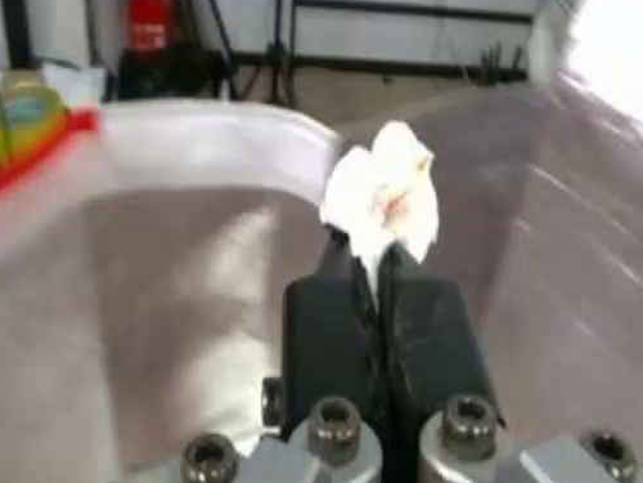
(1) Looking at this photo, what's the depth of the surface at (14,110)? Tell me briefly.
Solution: About 0.97 meters from the camera.
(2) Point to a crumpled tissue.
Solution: (382,195)
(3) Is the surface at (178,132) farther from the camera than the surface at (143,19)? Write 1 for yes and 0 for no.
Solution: 0
